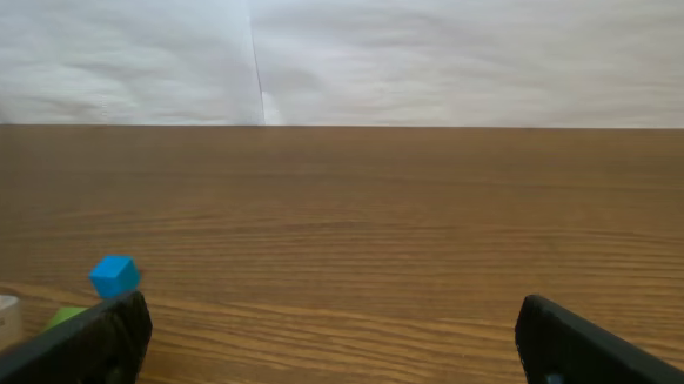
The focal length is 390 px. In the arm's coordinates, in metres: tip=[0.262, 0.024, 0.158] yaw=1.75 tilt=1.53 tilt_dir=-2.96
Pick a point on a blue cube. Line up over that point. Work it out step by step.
Blue cube: pixel (114, 275)
Going straight down, the gripper lands: below the image
Gap right in the image: about -0.199 m
Gap up in the image: about 0.176 m
Image right, in the arm's axes = (cos(yaw), sin(yaw)) = (cos(1.75), sin(1.75)) = (-0.178, 0.984)
Image up, in the arm's axes = (-sin(yaw), cos(yaw)) = (-0.984, -0.178)
Move = gap right * image right + gap up * image up = -0.199 * (-0.178, 0.984) + 0.176 * (-0.984, -0.178) = (-0.138, -0.227) m
Target = tip + move = (0.262, 0.024) + (-0.138, -0.227) = (0.124, -0.203) m
Distance to move = sqrt((-0.138)^2 + (-0.227)^2) = 0.266 m
Lined up to begin with (within 0.02 m)? 0.266 >= 0.02, so no
